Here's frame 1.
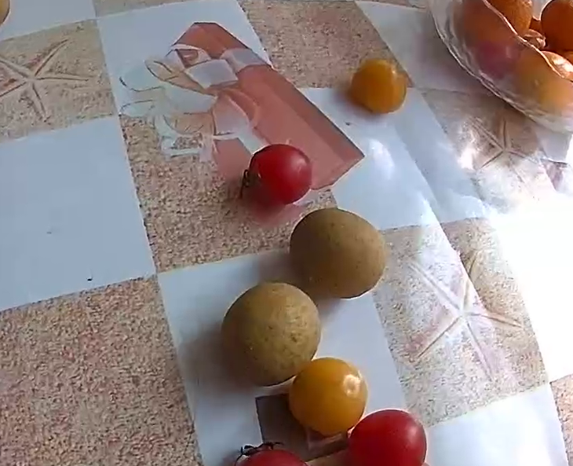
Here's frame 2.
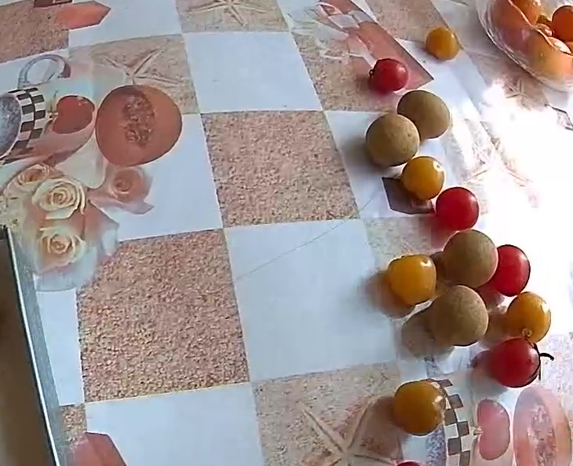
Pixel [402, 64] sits 28.1 centimeters from the camera.
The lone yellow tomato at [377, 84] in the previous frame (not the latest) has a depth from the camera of 17.9 centimeters.
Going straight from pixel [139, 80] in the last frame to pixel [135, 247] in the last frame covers 9.7 centimeters.
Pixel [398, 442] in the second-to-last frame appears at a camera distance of 11.2 centimeters.
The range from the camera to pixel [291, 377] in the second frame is 17.9 centimeters.
